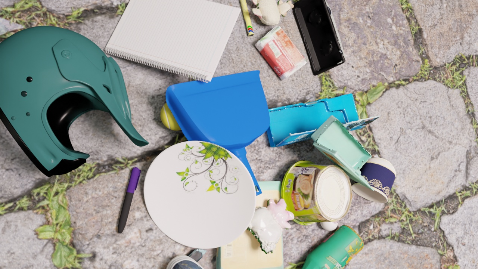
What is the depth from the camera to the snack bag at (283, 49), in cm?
82.9
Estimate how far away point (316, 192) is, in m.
0.705
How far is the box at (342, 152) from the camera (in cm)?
73.7
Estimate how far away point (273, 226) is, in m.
0.695
